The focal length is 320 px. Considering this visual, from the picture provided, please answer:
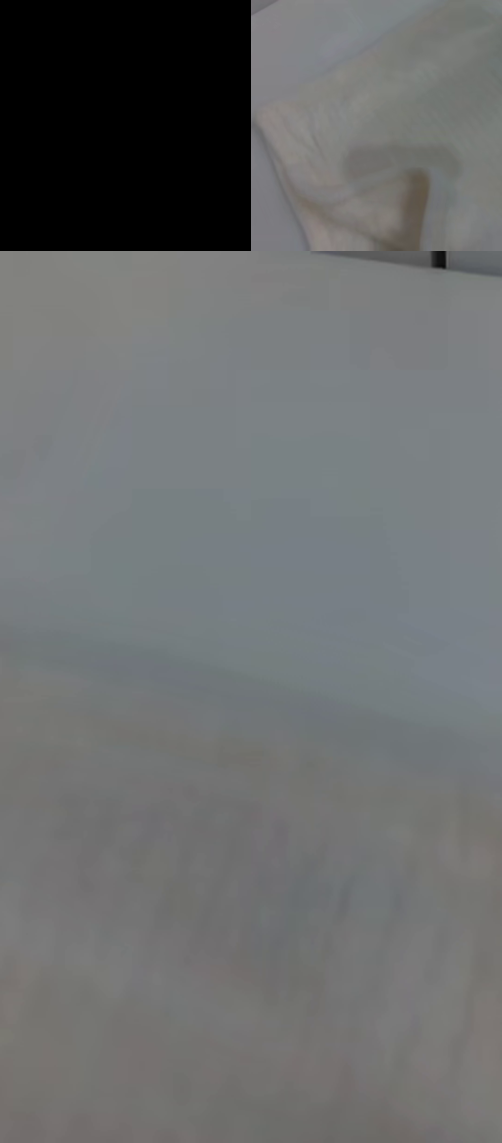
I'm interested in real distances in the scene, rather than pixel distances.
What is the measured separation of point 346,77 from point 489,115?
6.21 inches

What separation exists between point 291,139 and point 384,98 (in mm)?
106

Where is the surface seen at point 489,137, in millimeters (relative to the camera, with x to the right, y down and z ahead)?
(107, 12, 301)

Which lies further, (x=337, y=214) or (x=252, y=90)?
(x=252, y=90)

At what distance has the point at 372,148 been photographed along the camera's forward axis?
0.31 m

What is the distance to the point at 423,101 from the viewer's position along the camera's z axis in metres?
0.33

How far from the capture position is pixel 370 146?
1.034 feet

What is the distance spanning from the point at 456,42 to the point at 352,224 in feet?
0.73

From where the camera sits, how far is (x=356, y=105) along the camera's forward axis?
33.9cm

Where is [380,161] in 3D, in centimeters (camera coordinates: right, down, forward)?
(0.4, 3.5, 30.6)

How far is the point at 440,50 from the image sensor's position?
35.3cm

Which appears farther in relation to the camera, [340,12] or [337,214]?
[340,12]

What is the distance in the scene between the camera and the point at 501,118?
30.8 centimetres

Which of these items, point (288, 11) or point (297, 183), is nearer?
point (297, 183)

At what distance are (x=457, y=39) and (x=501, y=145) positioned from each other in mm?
133

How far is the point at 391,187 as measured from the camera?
294mm

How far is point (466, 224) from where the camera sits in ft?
0.89

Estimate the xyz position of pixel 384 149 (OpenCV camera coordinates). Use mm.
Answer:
(7, 23, 312)

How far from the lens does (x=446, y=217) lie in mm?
274

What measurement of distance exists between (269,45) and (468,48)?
0.777 ft

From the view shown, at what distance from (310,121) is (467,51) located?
18.5 centimetres
